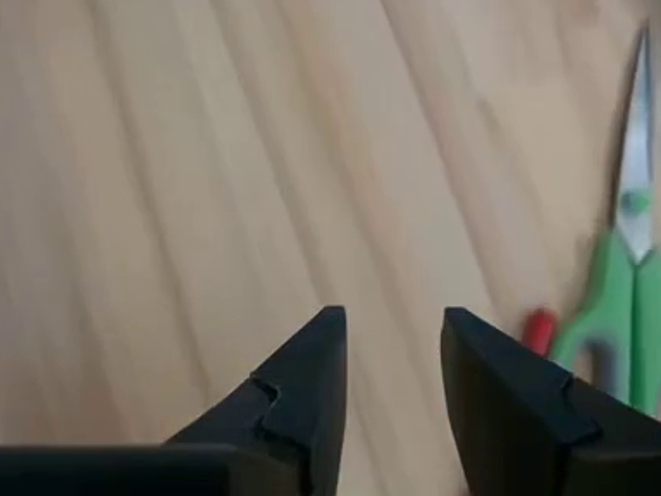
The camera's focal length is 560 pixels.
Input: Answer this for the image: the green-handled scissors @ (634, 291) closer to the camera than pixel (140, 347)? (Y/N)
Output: N
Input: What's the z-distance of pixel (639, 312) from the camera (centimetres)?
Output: 19.4 cm
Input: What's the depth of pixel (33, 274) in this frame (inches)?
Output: 6.0 in
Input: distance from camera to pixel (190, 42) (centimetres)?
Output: 17.3 cm
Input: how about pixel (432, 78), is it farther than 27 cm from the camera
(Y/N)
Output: N
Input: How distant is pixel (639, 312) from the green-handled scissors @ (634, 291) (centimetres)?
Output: 0.8 cm
